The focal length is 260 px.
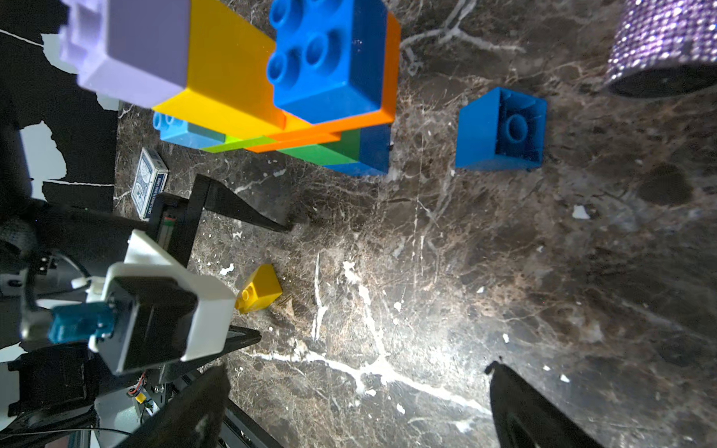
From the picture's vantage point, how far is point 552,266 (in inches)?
5.47

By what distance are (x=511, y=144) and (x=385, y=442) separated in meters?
0.202

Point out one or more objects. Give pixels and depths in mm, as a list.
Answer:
- card deck [149,186]: 404 mm

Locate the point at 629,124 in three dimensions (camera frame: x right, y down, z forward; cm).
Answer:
(12.7, -4.4, 12.5)

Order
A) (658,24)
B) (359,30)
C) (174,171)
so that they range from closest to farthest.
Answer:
(359,30)
(658,24)
(174,171)

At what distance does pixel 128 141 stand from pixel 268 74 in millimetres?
625

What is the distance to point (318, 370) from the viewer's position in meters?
0.226

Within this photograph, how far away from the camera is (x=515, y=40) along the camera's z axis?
0.500 ft

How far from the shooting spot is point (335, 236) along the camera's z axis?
220mm

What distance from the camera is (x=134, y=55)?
0.235 ft

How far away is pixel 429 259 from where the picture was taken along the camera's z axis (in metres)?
0.175

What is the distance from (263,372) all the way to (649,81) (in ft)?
1.088

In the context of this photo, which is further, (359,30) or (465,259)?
(465,259)

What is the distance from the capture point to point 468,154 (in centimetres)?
14.7

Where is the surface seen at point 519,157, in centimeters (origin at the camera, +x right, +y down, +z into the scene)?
(8.6, -3.3, 14.1)

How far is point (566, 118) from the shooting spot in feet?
0.453

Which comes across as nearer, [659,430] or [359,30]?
[359,30]

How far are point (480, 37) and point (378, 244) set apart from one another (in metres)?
0.139
